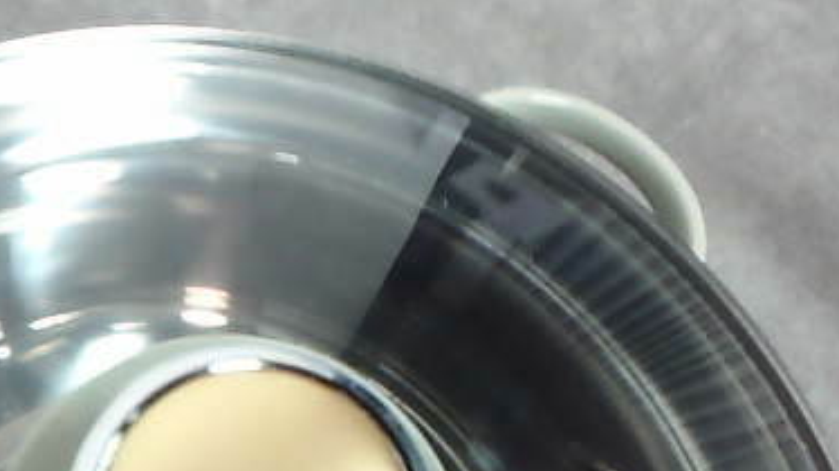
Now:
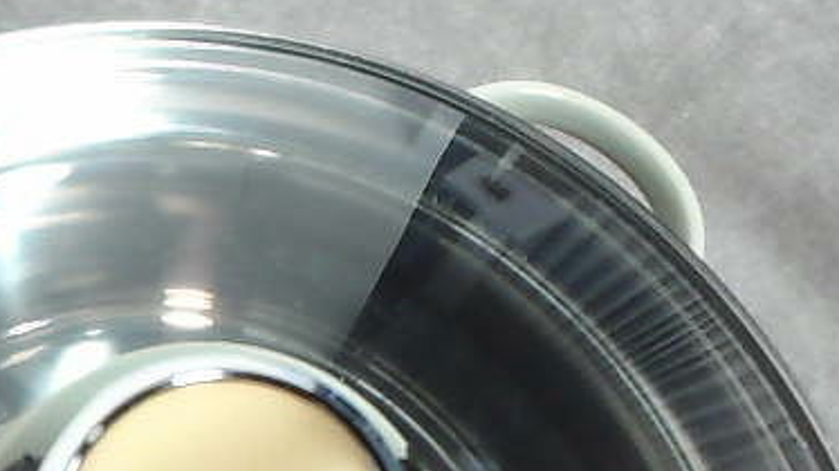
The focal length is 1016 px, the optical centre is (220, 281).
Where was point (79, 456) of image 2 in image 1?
[119, 435]
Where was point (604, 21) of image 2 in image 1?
[608, 31]
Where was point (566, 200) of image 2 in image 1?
[571, 203]
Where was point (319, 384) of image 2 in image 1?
[340, 374]
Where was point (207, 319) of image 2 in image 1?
[223, 318]
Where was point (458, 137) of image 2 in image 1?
[465, 141]
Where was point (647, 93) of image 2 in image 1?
[650, 102]
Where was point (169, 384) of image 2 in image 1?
[205, 371]
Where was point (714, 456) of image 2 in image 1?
[715, 455]
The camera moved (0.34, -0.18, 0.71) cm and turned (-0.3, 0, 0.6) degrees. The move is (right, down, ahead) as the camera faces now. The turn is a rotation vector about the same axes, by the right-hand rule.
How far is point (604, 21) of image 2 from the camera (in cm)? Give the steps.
Match in image 1: (608, 31)
Lens distortion: small
Without the rotation = (608, 31) rotated by (0.3, 0, -0.6) degrees = (606, 21)
Shift in x = 606 − 604 = 2 px, too small to triangulate
Estimated depth ≈ 42.2 cm
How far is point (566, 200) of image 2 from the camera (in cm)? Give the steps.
Match in image 1: (571, 203)
Lens distortion: small
Without the rotation = (571, 203) rotated by (0.3, 0, -0.6) degrees = (570, 194)
Shift in y = 194 − 200 = -6 px, too small to triangulate
Estimated depth ≈ 21.3 cm
